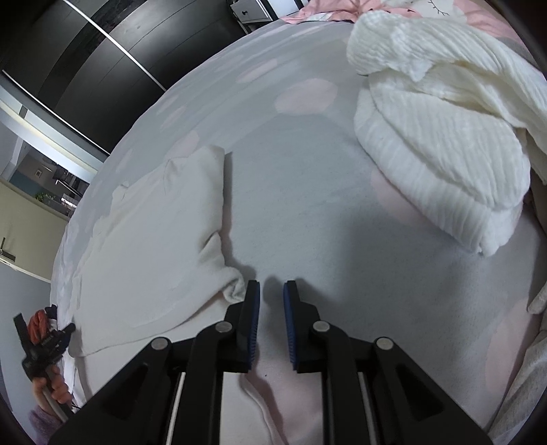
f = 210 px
The distance between the camera and the surface at (345,57) comes out to 0.19m.
The image puts the surface at (143,294) at a depth of 0.18m.
The z-distance from the camera to the surface at (116,276) is 0.22m.
Seen from the camera, the surface at (384,276) lies at a depth of 0.11m.
The image puts the surface at (300,175) at a depth of 0.16m.
The z-distance from the camera to the surface at (119,196) is 0.28m.
